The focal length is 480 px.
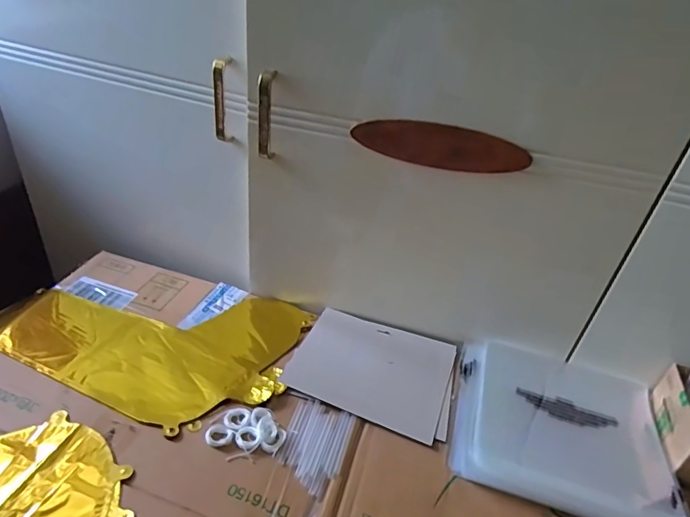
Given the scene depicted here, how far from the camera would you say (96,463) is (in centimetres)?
46.2

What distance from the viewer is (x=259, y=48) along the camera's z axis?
54.8 cm

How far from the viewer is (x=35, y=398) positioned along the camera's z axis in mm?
527

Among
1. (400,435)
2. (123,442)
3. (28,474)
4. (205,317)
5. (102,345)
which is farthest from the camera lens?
(205,317)

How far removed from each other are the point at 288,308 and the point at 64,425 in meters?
0.33

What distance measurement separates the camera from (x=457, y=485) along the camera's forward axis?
50.0 centimetres

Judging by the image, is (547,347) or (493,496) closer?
(493,496)

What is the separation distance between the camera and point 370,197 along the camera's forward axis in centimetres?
67.6

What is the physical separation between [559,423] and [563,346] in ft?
0.44

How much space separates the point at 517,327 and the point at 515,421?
0.550 feet

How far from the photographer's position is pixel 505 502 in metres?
0.49

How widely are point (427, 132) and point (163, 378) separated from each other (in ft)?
1.39

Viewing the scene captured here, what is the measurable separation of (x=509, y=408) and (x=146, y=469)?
0.42 meters

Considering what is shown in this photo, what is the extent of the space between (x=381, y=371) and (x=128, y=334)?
33.8cm

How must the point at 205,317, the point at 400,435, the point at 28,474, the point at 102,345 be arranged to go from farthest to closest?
the point at 205,317 → the point at 102,345 → the point at 400,435 → the point at 28,474

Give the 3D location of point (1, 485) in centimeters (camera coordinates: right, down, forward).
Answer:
(-32.9, 21.8, 43.3)

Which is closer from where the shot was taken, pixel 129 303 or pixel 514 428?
pixel 514 428

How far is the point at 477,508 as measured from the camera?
0.48 meters

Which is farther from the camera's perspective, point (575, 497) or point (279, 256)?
point (279, 256)

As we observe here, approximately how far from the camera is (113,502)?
1.423 ft

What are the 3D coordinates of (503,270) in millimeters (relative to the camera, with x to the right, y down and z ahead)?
(224, 18, 692)

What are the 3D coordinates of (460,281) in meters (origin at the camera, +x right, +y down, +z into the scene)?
(0.168, 0.034, 0.712)

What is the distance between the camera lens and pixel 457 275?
71.0cm
